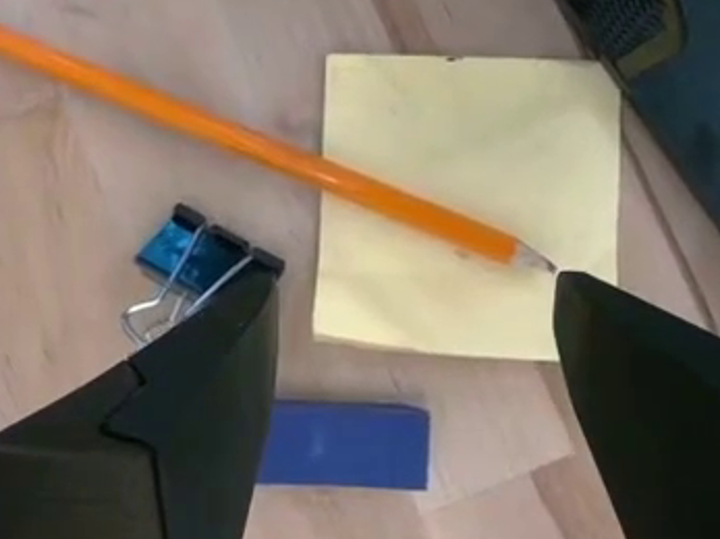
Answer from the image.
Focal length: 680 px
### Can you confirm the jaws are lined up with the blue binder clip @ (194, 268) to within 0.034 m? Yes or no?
no

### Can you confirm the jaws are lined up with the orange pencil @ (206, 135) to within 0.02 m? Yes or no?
no

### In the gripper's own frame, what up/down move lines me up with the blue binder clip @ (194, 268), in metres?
It's 0.022 m down.

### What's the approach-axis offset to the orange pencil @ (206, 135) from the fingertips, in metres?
0.074 m or so.

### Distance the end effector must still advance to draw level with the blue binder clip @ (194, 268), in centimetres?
That'd be 5.7 cm.

